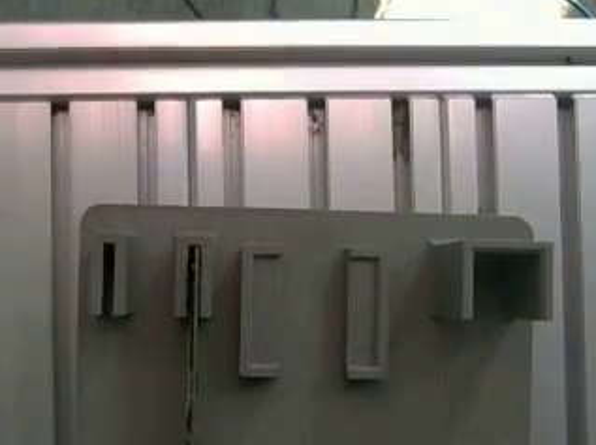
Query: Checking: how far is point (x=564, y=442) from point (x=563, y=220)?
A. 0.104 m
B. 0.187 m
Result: A
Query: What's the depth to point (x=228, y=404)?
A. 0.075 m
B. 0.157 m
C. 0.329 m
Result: C
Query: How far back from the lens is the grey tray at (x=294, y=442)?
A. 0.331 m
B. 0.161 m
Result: A
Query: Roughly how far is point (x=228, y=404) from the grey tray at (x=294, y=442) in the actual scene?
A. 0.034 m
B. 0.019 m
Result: A
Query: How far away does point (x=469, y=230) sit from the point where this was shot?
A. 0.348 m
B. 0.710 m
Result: A
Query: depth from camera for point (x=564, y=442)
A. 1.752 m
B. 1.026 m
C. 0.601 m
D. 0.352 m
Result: D
